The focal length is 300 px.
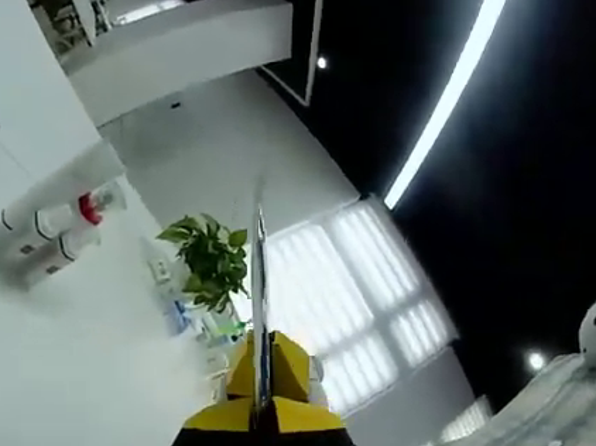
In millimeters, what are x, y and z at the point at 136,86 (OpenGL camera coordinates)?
(-1485, 1371, -2348)

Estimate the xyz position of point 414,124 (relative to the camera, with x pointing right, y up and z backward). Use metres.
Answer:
(1.059, 0.897, -2.446)

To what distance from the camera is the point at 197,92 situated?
344.0 cm

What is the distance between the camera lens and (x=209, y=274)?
0.992 meters

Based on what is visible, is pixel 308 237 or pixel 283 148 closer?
pixel 308 237

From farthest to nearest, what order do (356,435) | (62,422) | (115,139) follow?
(115,139), (356,435), (62,422)

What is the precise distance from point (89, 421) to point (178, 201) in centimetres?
266.9

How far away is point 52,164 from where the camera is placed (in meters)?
0.434

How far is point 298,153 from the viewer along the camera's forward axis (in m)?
3.136

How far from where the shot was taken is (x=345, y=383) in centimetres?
211.3

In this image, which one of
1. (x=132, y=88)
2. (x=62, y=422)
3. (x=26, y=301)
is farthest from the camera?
(x=132, y=88)

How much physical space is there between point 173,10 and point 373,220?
117.53 inches

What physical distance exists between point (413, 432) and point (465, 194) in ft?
6.704

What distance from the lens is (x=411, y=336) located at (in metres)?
2.343

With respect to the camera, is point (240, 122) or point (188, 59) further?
point (240, 122)

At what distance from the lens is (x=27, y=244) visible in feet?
0.686

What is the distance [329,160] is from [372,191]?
21.87 inches

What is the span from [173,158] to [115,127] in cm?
104.2

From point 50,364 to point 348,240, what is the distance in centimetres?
260.5

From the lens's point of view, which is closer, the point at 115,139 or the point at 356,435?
the point at 356,435

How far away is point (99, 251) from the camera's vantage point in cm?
53.4

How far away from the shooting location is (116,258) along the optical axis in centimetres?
62.1

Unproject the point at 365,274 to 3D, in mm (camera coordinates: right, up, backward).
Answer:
(601, -444, -2573)
